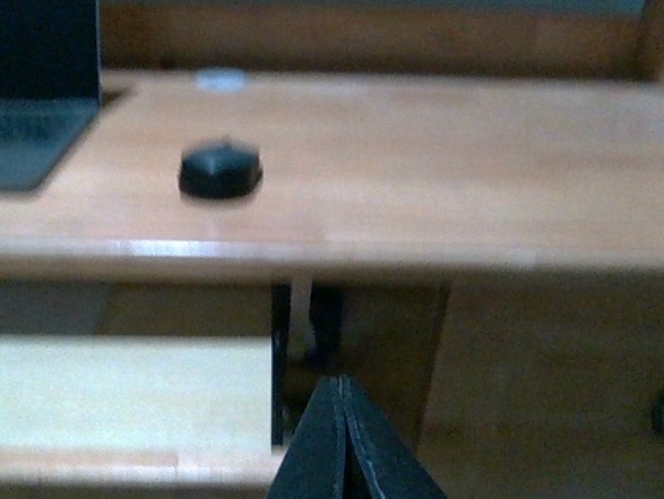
[request] Quick check: width of the mouse at (x=220, y=171)?
[reply] About 65 millimetres.
[request] What's the camera's distance to the mouse at (x=220, y=171)?
[reply] About 467 millimetres.
